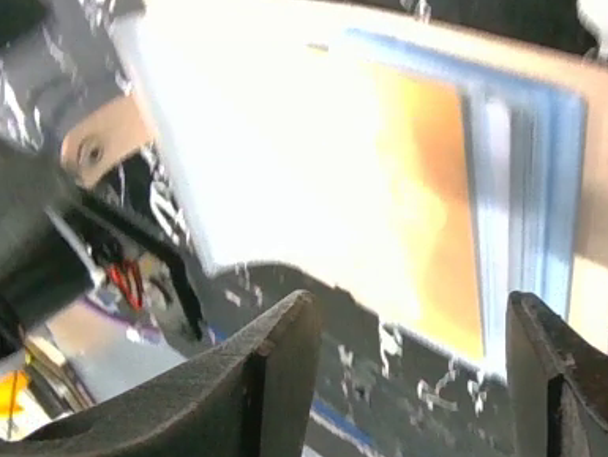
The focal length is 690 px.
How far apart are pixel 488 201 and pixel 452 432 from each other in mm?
137

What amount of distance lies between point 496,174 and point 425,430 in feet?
0.525

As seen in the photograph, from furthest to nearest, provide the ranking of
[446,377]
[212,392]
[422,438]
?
[422,438]
[446,377]
[212,392]

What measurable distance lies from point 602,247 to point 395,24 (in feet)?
0.235

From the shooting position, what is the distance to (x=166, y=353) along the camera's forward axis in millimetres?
493

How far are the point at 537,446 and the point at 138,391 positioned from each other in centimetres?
5.6

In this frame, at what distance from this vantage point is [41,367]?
2.825 ft

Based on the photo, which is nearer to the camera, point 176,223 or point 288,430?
point 288,430

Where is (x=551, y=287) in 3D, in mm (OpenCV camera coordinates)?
(62, 15, 163)

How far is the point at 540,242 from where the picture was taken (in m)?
0.157

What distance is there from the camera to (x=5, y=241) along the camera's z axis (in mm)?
147

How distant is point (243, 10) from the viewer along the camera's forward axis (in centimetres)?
19.8

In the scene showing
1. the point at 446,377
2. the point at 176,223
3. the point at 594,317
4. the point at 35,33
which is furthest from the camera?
the point at 176,223

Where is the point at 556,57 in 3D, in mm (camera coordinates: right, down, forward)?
(52, -35, 134)

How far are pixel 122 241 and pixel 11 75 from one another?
0.100 m

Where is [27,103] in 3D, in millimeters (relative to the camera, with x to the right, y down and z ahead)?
(-140, -65, 391)

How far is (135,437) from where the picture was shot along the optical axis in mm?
74

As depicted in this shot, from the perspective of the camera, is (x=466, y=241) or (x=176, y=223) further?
(x=176, y=223)

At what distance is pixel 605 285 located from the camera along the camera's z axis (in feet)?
0.505

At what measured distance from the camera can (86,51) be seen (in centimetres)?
29.8

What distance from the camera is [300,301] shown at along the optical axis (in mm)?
140

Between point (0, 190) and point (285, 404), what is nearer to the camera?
point (285, 404)

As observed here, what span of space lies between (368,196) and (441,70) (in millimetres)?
53
